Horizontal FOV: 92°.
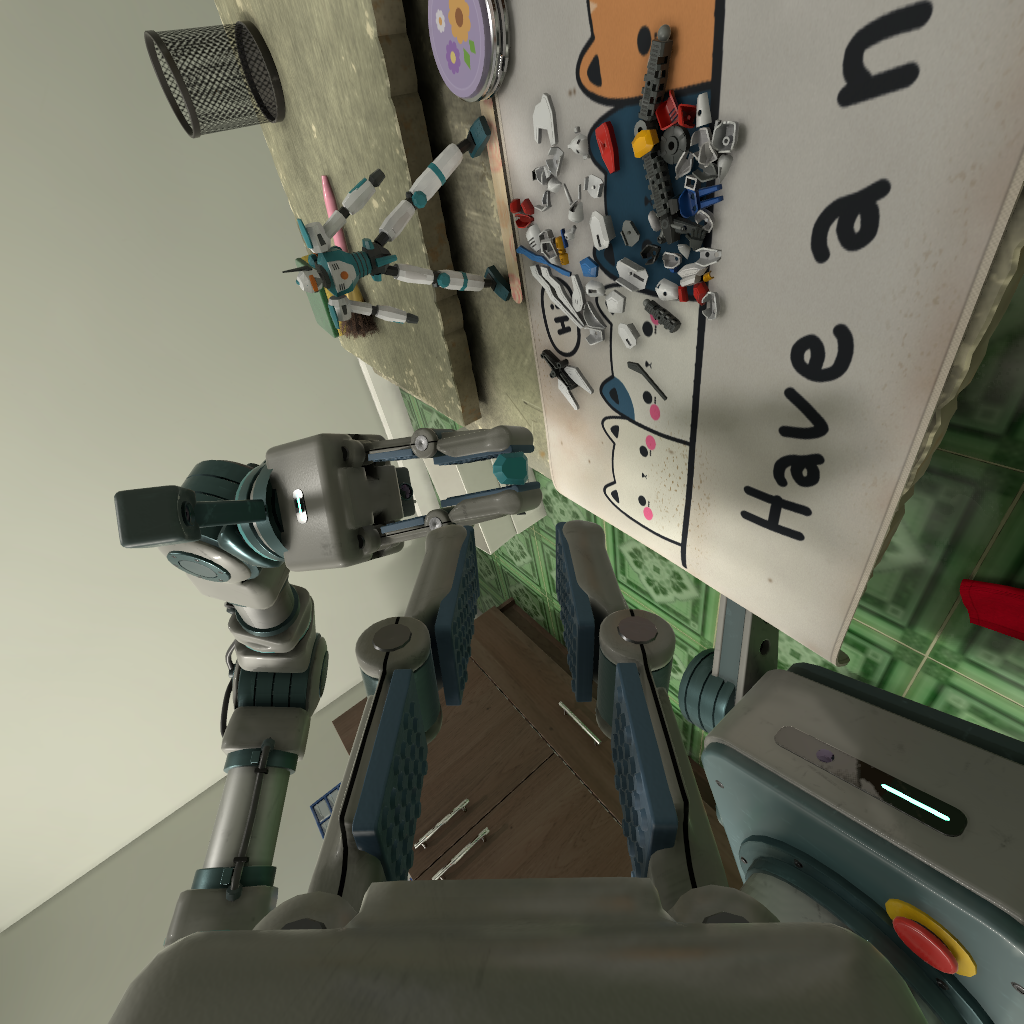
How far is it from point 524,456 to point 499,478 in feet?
0.05

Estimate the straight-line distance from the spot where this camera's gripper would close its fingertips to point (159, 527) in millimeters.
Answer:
162

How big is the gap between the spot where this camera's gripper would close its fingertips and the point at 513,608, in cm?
182.6

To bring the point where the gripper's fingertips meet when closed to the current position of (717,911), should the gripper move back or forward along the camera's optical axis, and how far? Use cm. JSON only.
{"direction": "back", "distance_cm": 7.8}

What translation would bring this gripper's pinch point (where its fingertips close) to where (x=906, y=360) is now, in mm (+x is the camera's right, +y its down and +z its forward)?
(186, -93, 101)

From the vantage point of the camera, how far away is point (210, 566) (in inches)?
12.31

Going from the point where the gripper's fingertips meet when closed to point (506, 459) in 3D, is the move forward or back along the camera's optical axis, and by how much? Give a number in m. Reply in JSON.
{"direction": "forward", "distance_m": 0.082}

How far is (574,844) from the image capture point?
4.073 ft

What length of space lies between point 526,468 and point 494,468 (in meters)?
0.01

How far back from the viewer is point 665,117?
265 mm

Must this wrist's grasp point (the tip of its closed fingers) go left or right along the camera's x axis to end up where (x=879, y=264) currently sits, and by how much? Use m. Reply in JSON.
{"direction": "right", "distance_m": 0.166}

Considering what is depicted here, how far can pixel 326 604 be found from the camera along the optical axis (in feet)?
6.49

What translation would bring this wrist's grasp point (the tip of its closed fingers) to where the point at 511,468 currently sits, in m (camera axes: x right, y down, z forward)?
(-0.001, -0.040, 0.083)

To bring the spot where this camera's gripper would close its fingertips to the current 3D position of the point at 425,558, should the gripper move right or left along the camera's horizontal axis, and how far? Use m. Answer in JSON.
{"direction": "left", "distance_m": 0.024}

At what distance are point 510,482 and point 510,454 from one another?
0.01m

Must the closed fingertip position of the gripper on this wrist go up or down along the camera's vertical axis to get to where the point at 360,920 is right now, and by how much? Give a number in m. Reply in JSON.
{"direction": "down", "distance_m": 0.021}

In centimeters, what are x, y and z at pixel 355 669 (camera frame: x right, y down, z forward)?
(-69.9, 70.3, 221.6)

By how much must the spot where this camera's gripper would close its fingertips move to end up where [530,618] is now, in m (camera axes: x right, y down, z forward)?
(0.069, 0.381, 1.739)

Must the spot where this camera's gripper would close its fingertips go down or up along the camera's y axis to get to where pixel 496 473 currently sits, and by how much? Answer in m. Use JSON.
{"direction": "up", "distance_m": 0.038}

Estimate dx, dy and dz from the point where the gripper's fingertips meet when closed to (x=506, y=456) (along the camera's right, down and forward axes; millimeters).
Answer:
(-4, -45, 83)
